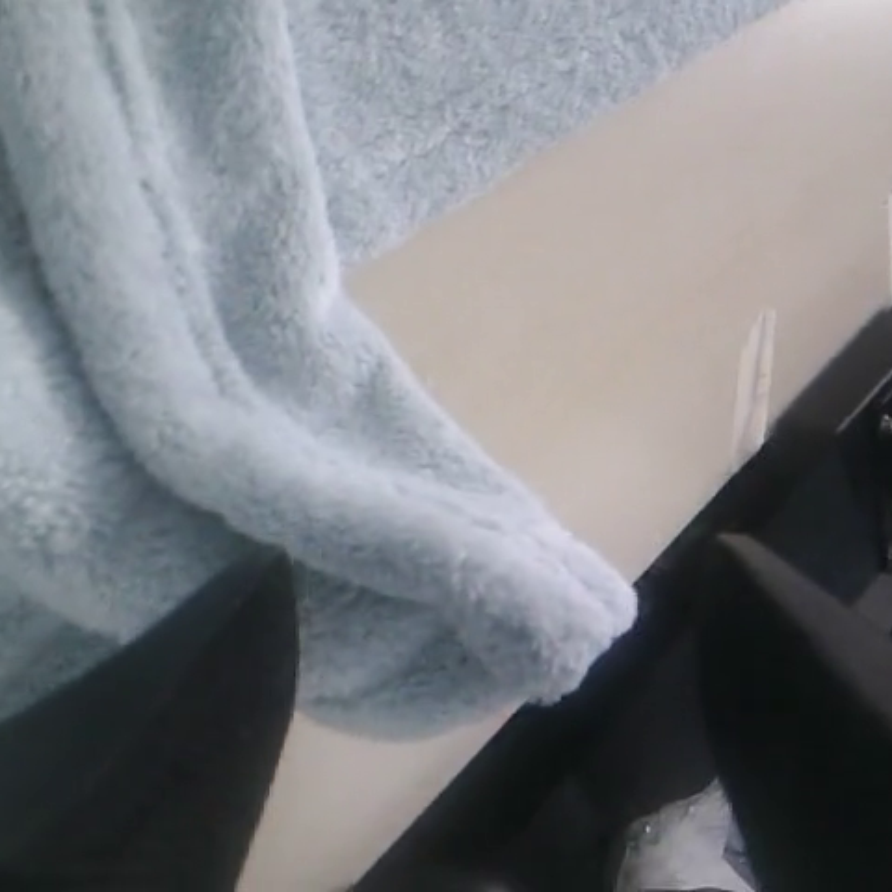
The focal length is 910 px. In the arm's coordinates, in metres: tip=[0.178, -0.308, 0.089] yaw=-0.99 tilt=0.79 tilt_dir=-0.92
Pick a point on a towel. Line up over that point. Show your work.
Towel: pixel (129, 372)
Spot straight below the gripper: (298, 530)
Error right in the picture ≈ -0.012 m
Error up in the picture ≈ 0.023 m
Picture right, in the arm's axes = (cos(yaw), sin(yaw)) = (cos(-0.99), sin(-0.99)) = (0.549, -0.836)
Picture up, in the arm's axes = (-sin(yaw), cos(yaw)) = (0.836, 0.549)
Move = error right × picture right + error up × picture up = -0.012 × (0.549, -0.836) + 0.023 × (0.836, 0.549) = (0.013, 0.023) m
Goal = tip + move = (0.178, -0.308) + (0.013, 0.023) = (0.191, -0.285) m
Distance to move = √(0.013² + 0.023²) = 0.026 m
Lined up before moving (within 0.02 m)? 0.026 ≥ 0.02, so no
